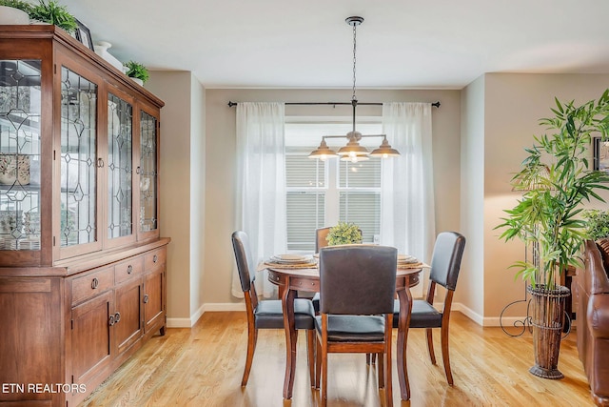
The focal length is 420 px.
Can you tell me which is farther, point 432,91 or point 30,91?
point 432,91

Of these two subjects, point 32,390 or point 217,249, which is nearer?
point 32,390

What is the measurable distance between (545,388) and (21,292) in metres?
3.38

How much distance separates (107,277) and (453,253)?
7.91 feet

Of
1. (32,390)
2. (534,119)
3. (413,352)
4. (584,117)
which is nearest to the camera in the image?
(32,390)

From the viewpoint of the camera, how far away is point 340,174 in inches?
200

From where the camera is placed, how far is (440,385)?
292cm

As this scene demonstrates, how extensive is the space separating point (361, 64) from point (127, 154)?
232 centimetres

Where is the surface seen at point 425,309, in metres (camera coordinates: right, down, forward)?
(0.87, 0.76, 3.00)

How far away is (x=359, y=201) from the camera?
507 centimetres

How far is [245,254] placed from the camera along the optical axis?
3014mm

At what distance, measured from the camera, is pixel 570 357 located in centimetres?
347

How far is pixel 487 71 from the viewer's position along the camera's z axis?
4.32 m

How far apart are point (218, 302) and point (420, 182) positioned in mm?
2729

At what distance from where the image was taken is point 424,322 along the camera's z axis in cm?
289

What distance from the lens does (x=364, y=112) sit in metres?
4.92

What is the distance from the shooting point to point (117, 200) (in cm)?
320

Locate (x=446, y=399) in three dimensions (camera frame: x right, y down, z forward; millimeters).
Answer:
(925, 1275, 2711)

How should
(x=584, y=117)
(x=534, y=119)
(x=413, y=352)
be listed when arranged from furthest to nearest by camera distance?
(x=534, y=119) → (x=413, y=352) → (x=584, y=117)

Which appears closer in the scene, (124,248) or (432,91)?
(124,248)

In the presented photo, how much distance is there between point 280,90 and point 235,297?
8.20 feet

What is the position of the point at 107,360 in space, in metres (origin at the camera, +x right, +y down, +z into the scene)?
(-1.35, 1.07, 2.85)

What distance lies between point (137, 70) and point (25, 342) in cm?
238
